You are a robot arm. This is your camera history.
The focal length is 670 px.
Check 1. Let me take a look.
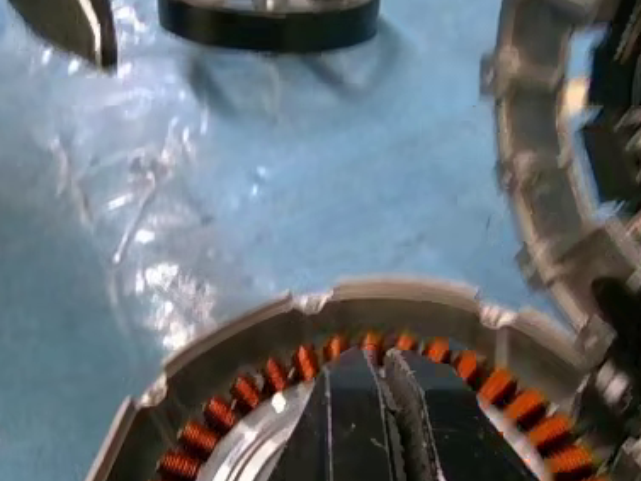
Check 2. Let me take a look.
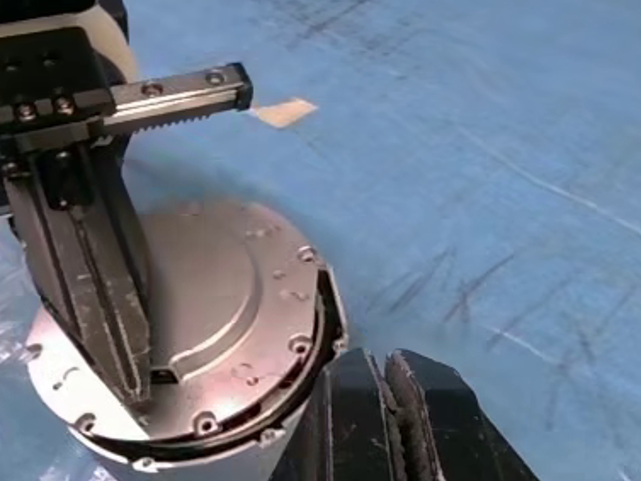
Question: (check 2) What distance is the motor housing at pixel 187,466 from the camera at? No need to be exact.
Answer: ~17 centimeters

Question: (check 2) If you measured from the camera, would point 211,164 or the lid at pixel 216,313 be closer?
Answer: The lid at pixel 216,313

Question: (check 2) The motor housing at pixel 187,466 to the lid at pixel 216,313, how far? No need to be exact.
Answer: ~4 centimeters

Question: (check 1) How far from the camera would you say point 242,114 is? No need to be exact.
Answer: ~25 centimeters

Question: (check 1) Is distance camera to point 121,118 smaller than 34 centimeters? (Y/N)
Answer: Y

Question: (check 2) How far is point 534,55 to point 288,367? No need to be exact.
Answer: ~25 centimeters

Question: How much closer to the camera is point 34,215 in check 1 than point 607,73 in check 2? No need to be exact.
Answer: 11 centimeters

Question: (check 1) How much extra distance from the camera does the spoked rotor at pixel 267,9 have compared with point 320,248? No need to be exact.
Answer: ~5 centimeters

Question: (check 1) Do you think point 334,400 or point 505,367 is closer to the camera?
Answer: Point 334,400

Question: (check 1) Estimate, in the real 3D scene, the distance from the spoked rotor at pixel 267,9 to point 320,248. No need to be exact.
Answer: ~9 centimeters

